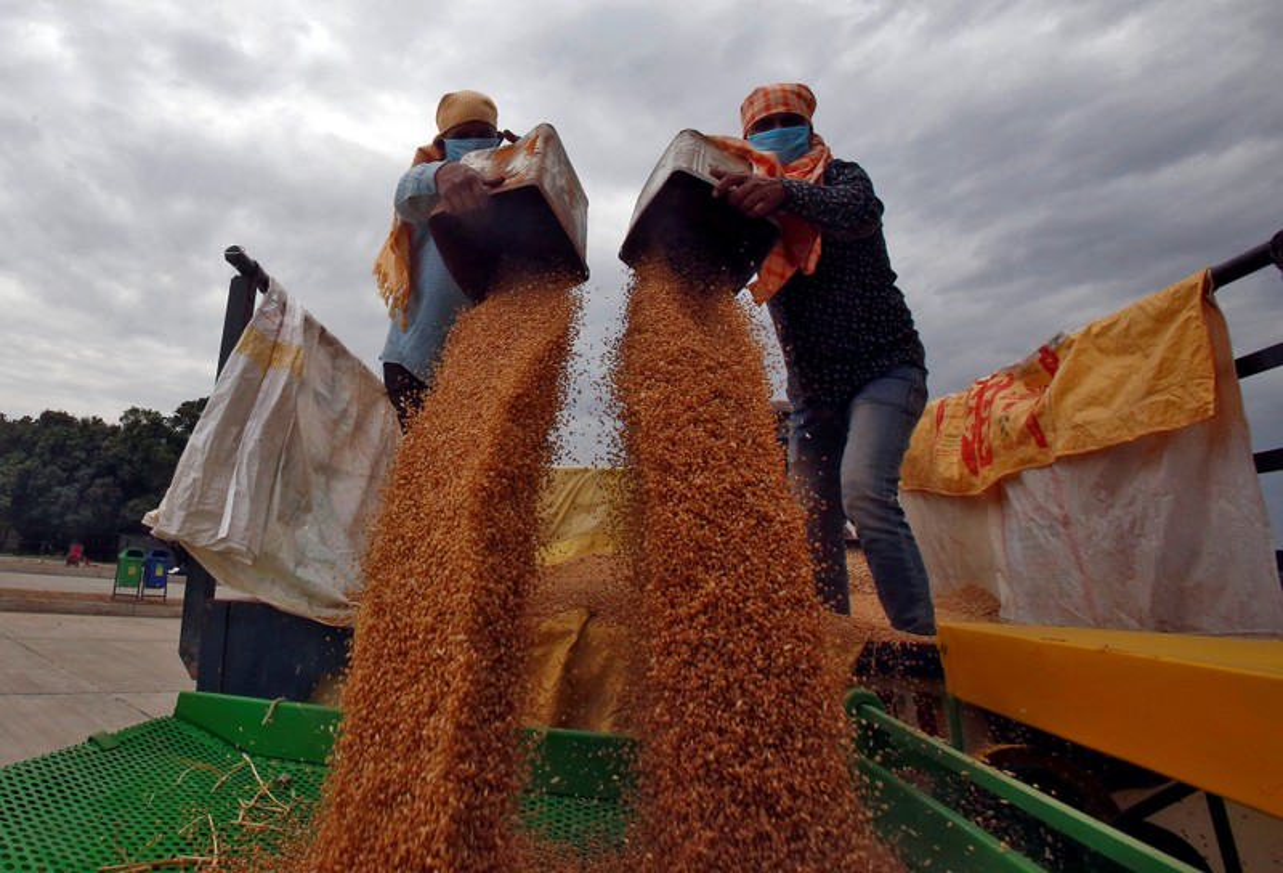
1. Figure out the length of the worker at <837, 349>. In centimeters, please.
148 cm.
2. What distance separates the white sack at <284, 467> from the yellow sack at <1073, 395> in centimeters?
Straight line: 223 cm.
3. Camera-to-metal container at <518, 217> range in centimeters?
It's roughly 210 cm from the lens.
